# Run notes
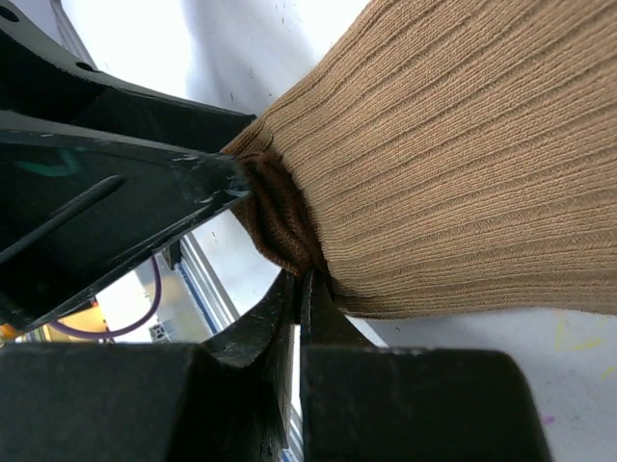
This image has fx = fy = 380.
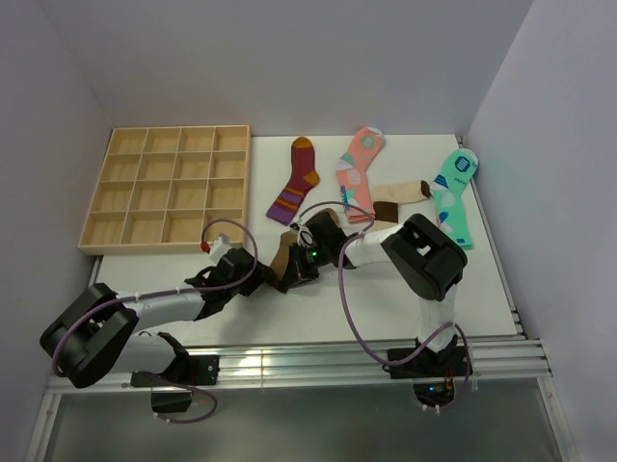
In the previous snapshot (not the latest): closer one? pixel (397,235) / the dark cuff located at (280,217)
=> Pixel (397,235)
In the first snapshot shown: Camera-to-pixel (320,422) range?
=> 3.0 centimeters
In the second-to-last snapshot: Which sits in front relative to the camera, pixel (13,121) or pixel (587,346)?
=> Pixel (587,346)
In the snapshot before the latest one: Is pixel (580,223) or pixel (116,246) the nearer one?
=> Pixel (580,223)
